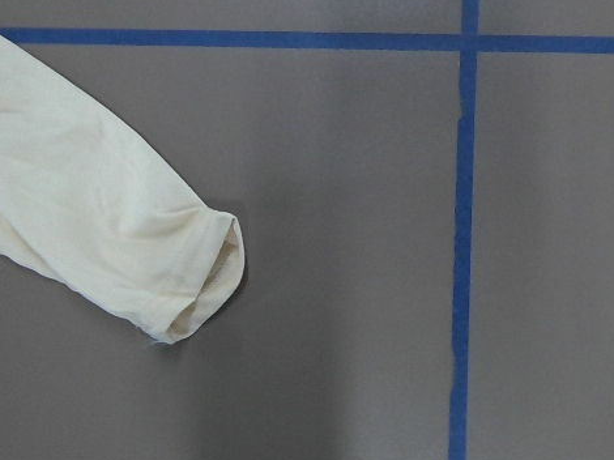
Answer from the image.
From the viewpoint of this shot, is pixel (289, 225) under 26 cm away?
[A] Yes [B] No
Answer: B
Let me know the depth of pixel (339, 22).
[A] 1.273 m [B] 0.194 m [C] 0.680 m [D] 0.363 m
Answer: D
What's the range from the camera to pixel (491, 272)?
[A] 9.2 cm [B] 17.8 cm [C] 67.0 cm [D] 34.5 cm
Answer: D
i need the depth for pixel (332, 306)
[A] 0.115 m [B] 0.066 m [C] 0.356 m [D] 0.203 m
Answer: C
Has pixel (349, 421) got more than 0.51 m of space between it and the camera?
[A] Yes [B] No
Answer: B
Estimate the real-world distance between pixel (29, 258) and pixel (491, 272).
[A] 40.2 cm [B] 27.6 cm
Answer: B
